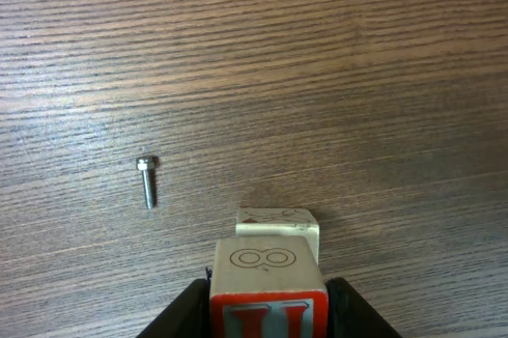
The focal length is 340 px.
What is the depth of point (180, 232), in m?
0.15
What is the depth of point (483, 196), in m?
0.16
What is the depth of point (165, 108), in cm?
14.5
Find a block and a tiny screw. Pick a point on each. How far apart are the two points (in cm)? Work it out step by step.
Block: at (267, 293), depth ≈ 8.1 cm
Tiny screw: at (145, 161), depth ≈ 14.1 cm
Difference in the image plane ≈ 6.3 cm
Depth difference = 14.1 - 8.1 = 6.0 cm
Distance = √(difference in the image plane² + depth difference²) = √(6.3² + 6.0²) = 8.7 cm
